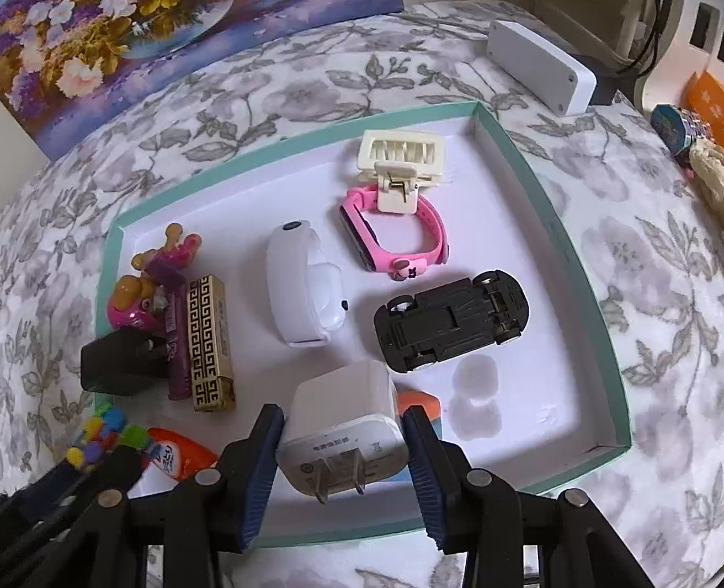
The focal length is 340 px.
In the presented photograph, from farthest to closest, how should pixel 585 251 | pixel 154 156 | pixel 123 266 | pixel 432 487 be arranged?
pixel 154 156, pixel 123 266, pixel 585 251, pixel 432 487

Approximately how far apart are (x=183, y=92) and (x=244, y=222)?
0.26m

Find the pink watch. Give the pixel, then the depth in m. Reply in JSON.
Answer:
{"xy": [397, 235], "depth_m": 0.198}

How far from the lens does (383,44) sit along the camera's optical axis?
0.952 feet

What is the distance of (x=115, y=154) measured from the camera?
0.984ft

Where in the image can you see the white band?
[303, 288]

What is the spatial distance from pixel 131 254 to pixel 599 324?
12.55 inches

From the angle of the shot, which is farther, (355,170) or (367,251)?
(355,170)

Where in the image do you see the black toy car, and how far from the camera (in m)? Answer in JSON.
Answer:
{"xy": [452, 321], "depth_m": 0.151}

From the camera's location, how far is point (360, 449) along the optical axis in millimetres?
88

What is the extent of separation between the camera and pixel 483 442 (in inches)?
5.93

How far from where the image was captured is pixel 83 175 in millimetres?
307

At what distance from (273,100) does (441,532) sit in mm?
332

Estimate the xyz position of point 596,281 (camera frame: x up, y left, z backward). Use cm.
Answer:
(1.1, -14.5, -17.3)

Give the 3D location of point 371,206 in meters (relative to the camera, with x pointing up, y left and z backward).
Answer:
(0.053, -0.006, -0.201)

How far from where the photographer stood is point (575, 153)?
0.21 m

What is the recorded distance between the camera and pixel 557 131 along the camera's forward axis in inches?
8.68

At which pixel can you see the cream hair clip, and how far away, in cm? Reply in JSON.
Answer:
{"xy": [402, 166], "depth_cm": 17.0}

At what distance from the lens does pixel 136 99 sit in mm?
342

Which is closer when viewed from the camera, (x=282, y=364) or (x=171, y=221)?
(x=282, y=364)

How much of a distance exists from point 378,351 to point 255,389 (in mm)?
71

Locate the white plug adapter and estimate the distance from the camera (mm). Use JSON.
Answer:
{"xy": [341, 432], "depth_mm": 86}

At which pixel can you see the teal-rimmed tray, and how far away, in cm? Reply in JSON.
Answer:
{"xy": [548, 205], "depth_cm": 16.6}
